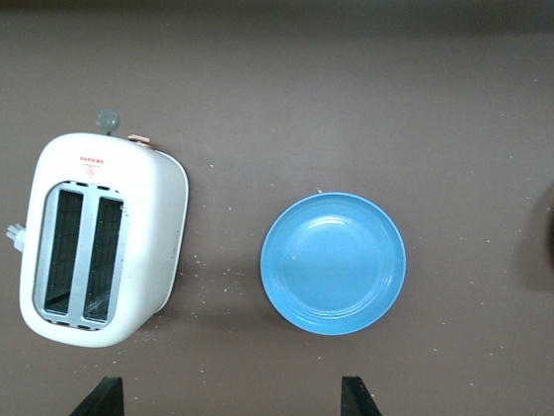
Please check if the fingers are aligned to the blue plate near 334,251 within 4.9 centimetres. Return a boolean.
False
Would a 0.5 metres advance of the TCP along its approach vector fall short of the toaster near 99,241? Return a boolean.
False
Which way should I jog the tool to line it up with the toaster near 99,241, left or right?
I'm going with left.
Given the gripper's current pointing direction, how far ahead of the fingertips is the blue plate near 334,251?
Around 37.7 centimetres forward.
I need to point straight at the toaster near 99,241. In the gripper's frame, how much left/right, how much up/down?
Shift 15.6 centimetres left and 4.1 centimetres up.
